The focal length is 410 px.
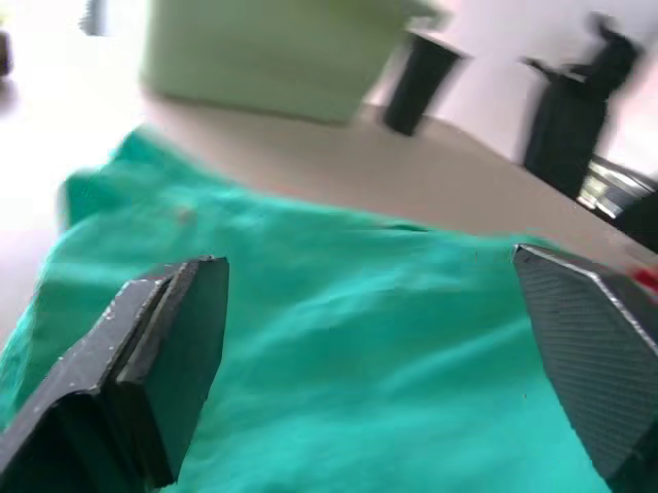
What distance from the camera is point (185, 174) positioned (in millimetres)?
240

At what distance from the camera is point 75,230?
174 millimetres

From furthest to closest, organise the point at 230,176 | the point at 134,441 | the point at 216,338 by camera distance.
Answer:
the point at 230,176 > the point at 216,338 > the point at 134,441

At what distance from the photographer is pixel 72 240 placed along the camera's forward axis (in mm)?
171

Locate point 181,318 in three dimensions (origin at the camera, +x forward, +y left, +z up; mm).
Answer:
(67, 25, -12)

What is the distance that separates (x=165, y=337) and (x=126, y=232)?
12.9 centimetres

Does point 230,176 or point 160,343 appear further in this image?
point 230,176

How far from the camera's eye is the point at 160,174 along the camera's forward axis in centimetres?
23.4

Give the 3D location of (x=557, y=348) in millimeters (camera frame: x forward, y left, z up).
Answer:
(80, -46, -21)

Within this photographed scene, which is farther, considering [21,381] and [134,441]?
[21,381]

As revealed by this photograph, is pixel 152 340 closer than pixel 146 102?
Yes

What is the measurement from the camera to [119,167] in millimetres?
220

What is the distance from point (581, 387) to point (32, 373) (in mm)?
145

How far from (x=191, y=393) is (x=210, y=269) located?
0.03 meters

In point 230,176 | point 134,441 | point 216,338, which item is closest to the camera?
point 134,441

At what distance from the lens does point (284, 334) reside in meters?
0.17

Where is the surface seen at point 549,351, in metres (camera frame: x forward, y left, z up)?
(0.083, -0.045, -0.022)

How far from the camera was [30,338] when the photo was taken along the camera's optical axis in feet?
0.43

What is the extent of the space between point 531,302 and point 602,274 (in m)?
0.02

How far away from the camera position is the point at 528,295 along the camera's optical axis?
9.4 cm

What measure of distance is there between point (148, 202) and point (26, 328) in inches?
3.68

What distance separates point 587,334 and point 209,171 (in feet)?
0.78

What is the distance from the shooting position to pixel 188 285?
0.07 meters
